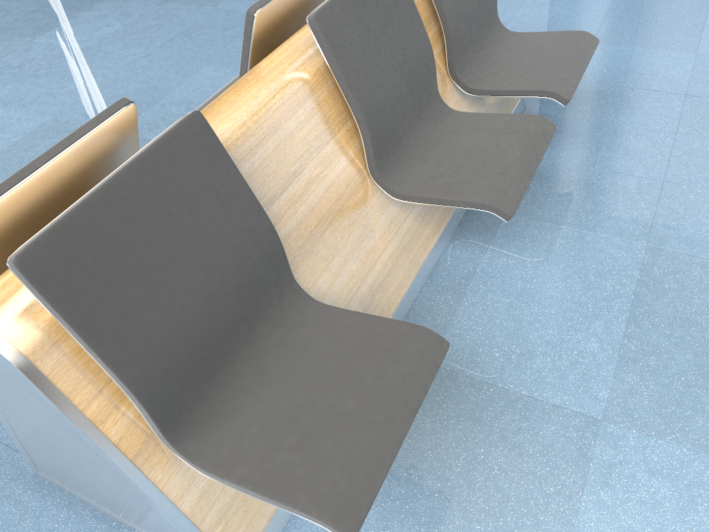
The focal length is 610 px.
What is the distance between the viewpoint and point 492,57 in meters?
2.37

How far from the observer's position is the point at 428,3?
7.00ft

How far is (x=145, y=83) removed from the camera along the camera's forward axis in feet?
11.3

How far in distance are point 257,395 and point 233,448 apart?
13 centimetres

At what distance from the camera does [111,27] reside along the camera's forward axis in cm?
412

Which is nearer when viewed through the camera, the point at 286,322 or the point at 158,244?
the point at 158,244

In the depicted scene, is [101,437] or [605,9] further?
[605,9]

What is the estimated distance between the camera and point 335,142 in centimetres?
171

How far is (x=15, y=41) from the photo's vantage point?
4.14 m

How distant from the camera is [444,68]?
7.26 ft

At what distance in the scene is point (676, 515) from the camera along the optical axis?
1.44m

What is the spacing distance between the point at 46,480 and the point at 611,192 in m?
2.10

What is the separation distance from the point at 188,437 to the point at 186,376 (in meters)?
0.13

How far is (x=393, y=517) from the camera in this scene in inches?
59.5

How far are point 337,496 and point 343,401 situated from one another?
210 millimetres

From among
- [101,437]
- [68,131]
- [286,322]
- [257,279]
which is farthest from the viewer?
[68,131]

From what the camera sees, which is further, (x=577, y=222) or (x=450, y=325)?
(x=577, y=222)

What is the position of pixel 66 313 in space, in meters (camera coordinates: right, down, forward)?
(-0.48, 0.08, 1.03)

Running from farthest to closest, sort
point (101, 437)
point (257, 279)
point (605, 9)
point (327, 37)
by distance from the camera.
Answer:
point (605, 9)
point (327, 37)
point (257, 279)
point (101, 437)

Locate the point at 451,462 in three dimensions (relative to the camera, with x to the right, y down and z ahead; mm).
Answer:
(253, 511, 1598)

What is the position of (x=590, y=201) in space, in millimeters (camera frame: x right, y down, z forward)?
(879, -241, 2284)

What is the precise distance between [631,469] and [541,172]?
1.27m

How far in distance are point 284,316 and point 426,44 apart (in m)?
1.05
